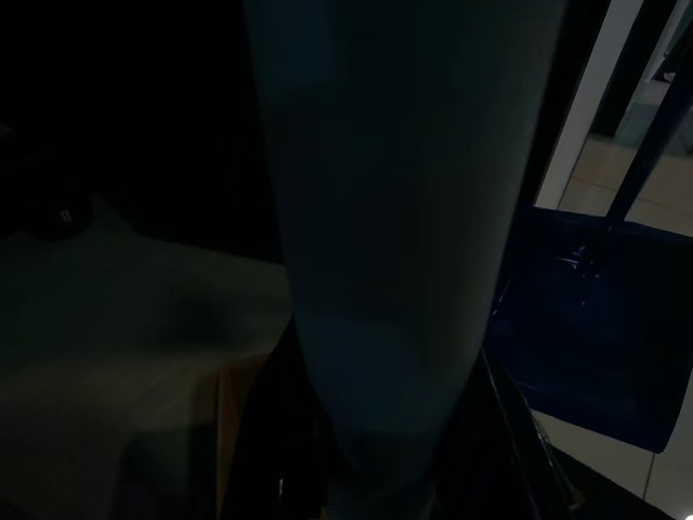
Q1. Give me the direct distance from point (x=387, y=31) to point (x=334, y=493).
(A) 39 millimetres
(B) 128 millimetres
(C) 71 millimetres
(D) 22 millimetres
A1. C

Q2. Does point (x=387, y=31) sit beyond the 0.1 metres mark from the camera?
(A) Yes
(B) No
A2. B

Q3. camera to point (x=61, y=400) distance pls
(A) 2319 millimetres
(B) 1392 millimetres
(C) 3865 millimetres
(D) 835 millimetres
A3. D

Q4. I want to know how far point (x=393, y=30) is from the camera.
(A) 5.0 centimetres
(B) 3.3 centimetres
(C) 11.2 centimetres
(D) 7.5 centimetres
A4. A

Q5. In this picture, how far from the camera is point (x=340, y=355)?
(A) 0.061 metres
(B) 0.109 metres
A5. A

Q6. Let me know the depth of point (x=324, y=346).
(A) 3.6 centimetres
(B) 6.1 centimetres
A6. B

